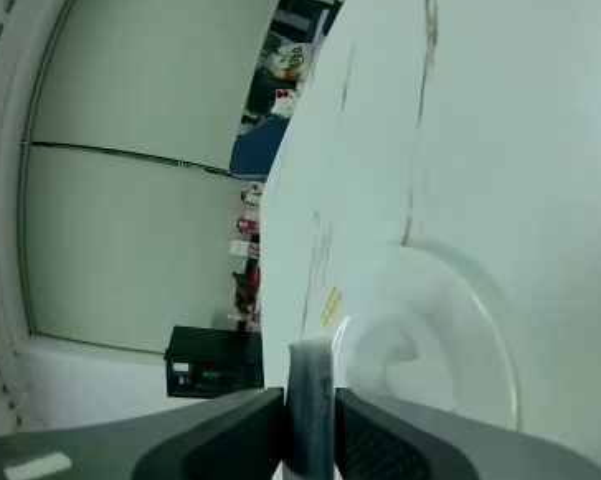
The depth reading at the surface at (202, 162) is 7 feet.
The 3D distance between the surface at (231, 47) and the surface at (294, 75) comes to 2 feet.
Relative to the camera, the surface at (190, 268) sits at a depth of 7 feet.
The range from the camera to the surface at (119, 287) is 7 feet.
